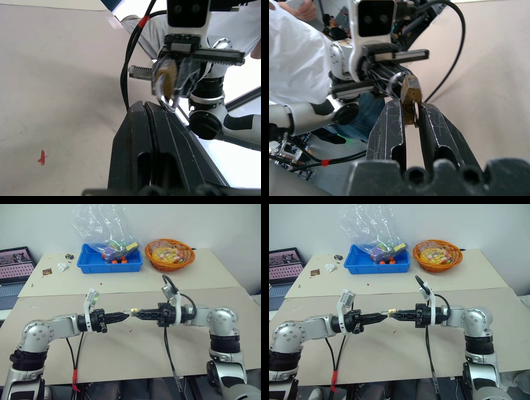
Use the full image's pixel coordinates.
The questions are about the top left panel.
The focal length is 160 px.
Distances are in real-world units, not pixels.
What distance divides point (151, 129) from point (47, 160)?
150 millimetres

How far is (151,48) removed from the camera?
0.740 meters

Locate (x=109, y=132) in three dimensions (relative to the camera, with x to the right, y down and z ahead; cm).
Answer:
(-3.3, 5.4, 25.8)

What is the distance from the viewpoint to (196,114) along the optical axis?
1.111ft

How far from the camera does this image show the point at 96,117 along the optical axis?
25.7cm

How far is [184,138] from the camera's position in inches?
2.63

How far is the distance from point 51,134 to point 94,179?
0.248ft

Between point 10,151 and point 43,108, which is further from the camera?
point 43,108

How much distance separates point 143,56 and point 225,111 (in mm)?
429

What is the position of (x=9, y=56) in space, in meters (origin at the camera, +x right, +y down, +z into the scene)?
(-0.156, -0.054, 0.204)

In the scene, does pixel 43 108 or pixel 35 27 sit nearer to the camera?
pixel 43 108

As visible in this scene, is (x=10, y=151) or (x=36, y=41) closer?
(x=10, y=151)

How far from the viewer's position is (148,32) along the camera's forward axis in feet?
2.382

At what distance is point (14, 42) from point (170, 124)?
0.248 metres

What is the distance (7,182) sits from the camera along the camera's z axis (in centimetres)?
13.7

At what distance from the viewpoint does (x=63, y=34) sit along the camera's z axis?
31.7 cm

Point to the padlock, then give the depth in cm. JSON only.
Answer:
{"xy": [167, 76], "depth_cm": 10.8}

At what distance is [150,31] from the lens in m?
0.722
